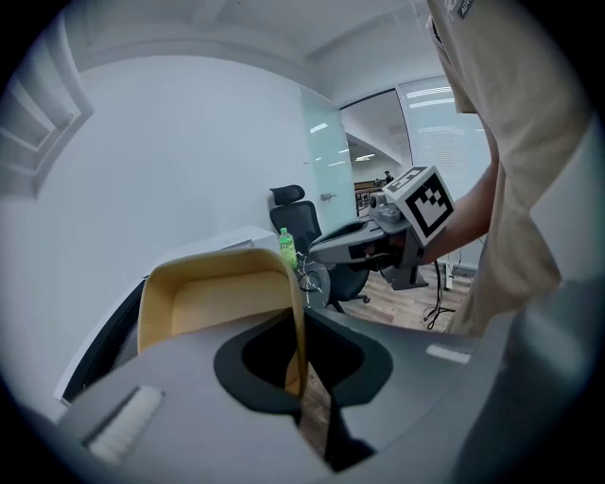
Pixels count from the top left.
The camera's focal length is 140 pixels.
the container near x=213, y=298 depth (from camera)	13 centimetres
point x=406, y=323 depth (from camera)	97 centimetres
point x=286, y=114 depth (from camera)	118 centimetres
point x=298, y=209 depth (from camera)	125 centimetres
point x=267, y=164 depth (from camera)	114 centimetres
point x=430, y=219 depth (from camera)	13 centimetres
